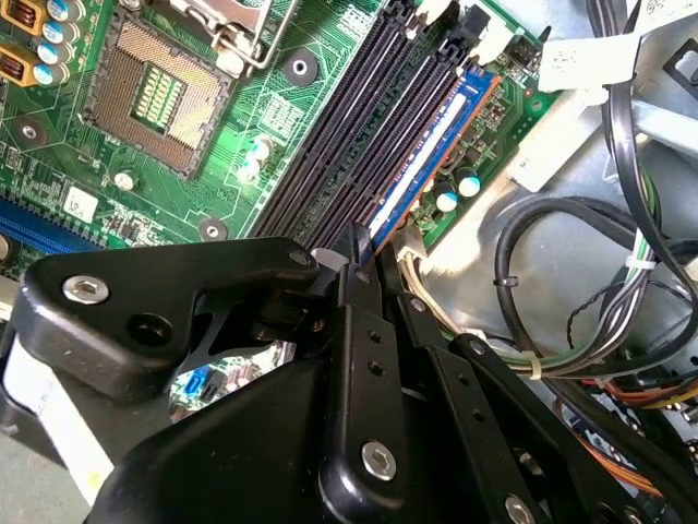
Q: Compare the ram at (426, 165) with the surface at (645, 426): which one is closer to the camera?
A: ram at (426, 165)
Q: Can you tell how much farther the camera is from the surface at (413, 222) than from the surface at (528, 391)? In inches, please. Digits only.
A: 2.6
Q: Need depth of the surface at (656, 361) from the camera. In inches, please. Digits only.
A: 5.6
Q: Measure how far the surface at (660, 500) and the ram at (426, 165) are from each other. In inches, please. Digits only.
A: 7.0
Q: Which is nearest the camera out of the surface at (297, 289) and the surface at (358, 144)?
A: surface at (297, 289)
Q: If I'm looking through this camera, how far away is the surface at (660, 500)? In inches, please. Digits only.
A: 7.2
Q: how far the surface at (656, 361) from the surface at (358, 144)
In inches, please. Digits only.
A: 4.9
